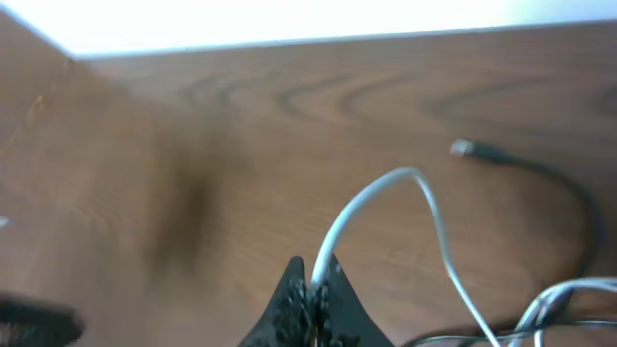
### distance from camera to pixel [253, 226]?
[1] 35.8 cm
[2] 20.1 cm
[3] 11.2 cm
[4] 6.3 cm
1

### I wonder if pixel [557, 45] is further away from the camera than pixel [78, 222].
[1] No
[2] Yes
1

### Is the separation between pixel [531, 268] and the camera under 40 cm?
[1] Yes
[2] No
1

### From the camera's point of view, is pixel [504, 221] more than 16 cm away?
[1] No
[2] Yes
2

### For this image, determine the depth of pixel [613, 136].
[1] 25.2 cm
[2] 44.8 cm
1

